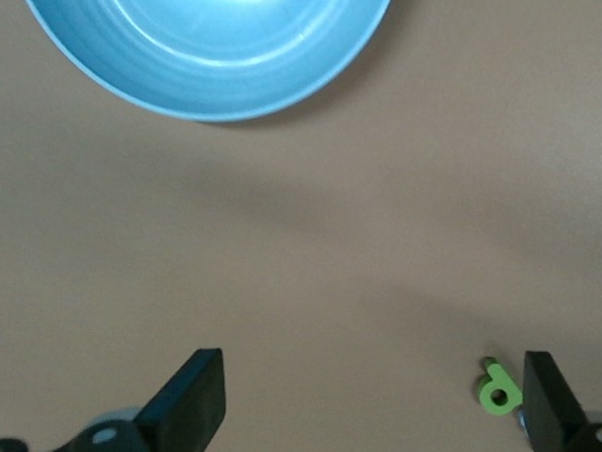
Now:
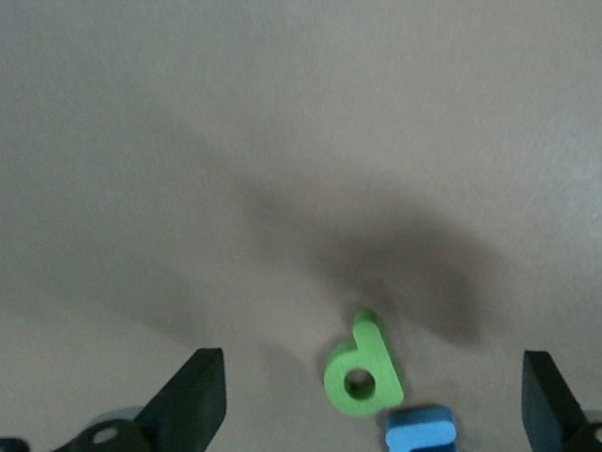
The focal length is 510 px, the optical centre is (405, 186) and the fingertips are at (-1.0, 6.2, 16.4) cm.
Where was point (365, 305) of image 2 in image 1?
[488, 355]
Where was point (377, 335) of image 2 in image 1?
[501, 370]
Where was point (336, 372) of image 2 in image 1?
[485, 394]
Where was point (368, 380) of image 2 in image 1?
[502, 394]
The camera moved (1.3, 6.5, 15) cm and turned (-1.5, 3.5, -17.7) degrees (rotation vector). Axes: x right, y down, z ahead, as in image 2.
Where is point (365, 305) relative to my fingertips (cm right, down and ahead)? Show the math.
Same point in image 1: (488, 355)
Lens distortion: small
Without the rotation = (488, 355) rotated by (1.5, -3.5, 17.7) degrees = (404, 352)
Disparity in y = 352 − 305 = 47 px
Pixels from centre = 352 − 186 = 166 px
Depth = (focal length × move down − pixels from centre × move ahead) / disparity = (510 × 6.5 − 166 × 15) / 47 = (3315 − 2490) / 47 = 825 / 47 = 17.6 cm
Right of the camera = (x − centre x) × depth / focal length = (365 − 405) × 17.6 / 510 = -1.4 cm
Down from the camera = (y − centre y) × depth / focal length = (305 − 186) × 17.6 / 510 = 4.1 cm
From the fingertips = (right, down, depth) − fingertips = (-1.4, 4.1, 17.6) − (-1.0, 6.2, 16.4) = (-0.4, -2.1, 1.2) cm
Between the fingers? no
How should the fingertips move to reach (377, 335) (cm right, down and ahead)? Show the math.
Same point in image 1: (501, 370)
Lens distortion: small
Without the rotation = (501, 370) rotated by (1.5, -3.5, 17.7) degrees = (412, 370)
Disparity in x = 412 − 377 = 35 px
Pixels from centre = 412 − 405 = 7 px
Depth = (focal length × move right − pixels from centre × move ahead) / disparity = (510 × 1.3 − 7 × 15) / 35 = (663 − 105) / 35 = 558 / 35 = 15.9 cm
Right of the camera = (x − centre x) × depth / focal length = (377 − 405) × 15.9 / 510 = -0.9 cm
Down from the camera = (y − centre y) × depth / focal length = (335 − 186) × 15.9 / 510 = 4.6 cm
From the fingertips = (right, down, depth) − fingertips = (-0.9, 4.6, 15.9) − (-1.0, 6.2, 16.4) = (0.1, -1.6, -0.5) cm
Between the fingers? maybe
